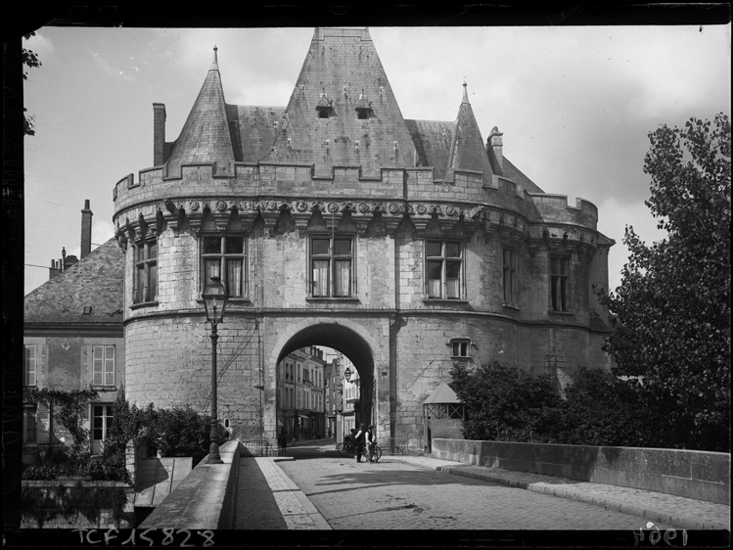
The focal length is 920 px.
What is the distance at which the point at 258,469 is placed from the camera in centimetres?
2239

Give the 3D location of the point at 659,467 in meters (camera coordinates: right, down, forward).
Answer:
(3.70, 2.43, 11.66)

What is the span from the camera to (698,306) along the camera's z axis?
14268 mm

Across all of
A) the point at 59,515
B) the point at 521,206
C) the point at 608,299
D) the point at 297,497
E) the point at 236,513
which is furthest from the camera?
the point at 521,206

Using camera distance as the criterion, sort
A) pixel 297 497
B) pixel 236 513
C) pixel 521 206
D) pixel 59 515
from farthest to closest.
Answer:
pixel 521 206 → pixel 59 515 → pixel 297 497 → pixel 236 513

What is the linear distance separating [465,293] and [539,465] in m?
15.3

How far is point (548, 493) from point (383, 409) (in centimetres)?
1752

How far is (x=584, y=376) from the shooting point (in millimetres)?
32942

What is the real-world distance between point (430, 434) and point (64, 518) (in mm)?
11634

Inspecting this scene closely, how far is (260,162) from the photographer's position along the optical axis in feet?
102

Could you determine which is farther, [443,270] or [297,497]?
[443,270]

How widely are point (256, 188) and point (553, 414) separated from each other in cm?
1219

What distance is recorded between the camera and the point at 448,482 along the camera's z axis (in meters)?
16.6

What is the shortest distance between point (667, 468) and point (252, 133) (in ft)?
85.5

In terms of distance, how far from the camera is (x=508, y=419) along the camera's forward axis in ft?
91.4

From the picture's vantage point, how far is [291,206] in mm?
31061

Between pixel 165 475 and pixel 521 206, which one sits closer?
pixel 165 475

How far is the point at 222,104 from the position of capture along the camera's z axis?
33747 mm

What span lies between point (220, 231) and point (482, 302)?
9.41 meters

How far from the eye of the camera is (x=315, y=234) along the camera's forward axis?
3151cm

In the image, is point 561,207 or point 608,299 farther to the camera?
point 561,207

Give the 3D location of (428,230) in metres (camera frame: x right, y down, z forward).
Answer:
(2.12, -1.53, 31.77)

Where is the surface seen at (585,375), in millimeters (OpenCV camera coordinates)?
(7815, 3576, 32910)
